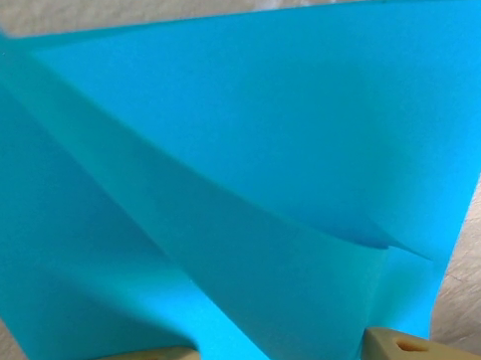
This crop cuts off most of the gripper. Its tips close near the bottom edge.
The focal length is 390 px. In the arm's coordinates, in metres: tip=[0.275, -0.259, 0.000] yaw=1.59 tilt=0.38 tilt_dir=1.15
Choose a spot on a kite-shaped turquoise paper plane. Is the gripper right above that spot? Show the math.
Kite-shaped turquoise paper plane: pixel (239, 187)
Where the gripper would land: (266, 341)
Error right in the image ≈ -0.004 m
Error up in the image ≈ 0.044 m
Image right, in the arm's axes = (cos(yaw), sin(yaw)) = (cos(1.59), sin(1.59)) = (-0.019, 1.000)
Image up, in the arm's axes = (-sin(yaw), cos(yaw)) = (-1.000, -0.019)
Move = error right × image right + error up × image up = -0.004 × (-0.019, 1.000) + 0.044 × (-1.000, -0.019) = (-0.044, -0.005) m
Target = tip + move = (0.275, -0.259) + (-0.044, -0.005) = (0.231, -0.264) m
Length of the move = √((-0.044)² + (-0.005)²) = 0.044 m
Lined up (within 0.02 m)? 0.044 ≥ 0.02, so no
